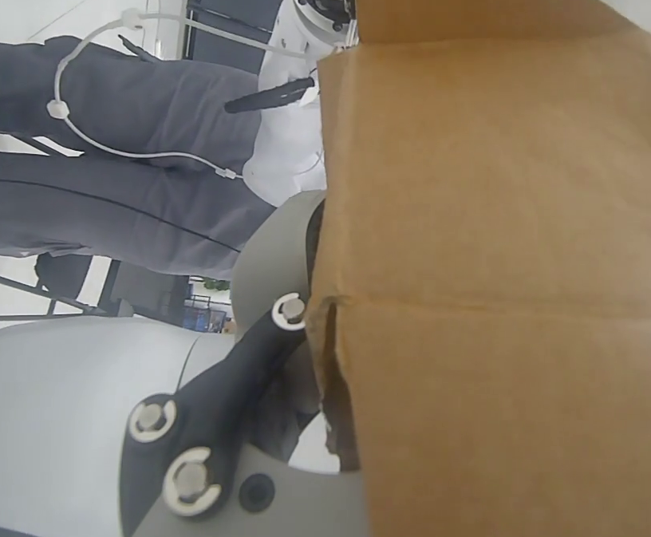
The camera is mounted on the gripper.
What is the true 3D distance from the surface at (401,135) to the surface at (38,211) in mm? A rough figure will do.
773mm or so.
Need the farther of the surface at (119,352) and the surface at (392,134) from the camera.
The surface at (119,352) is farther.
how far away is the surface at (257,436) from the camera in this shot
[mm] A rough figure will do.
That's 73mm.
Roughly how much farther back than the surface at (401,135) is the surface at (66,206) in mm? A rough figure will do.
The surface at (66,206) is farther by 581mm.
